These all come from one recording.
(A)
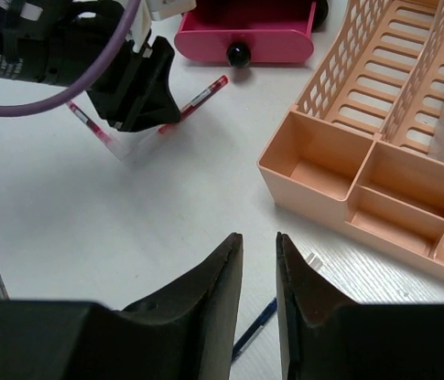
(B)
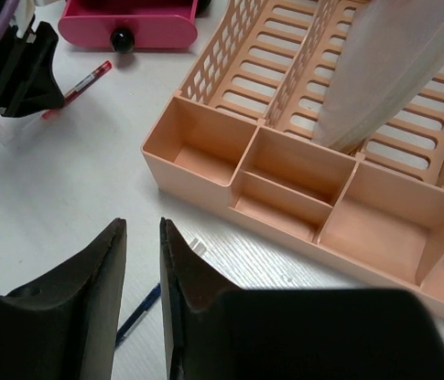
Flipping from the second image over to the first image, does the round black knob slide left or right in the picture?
right
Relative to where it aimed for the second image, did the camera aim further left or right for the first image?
left
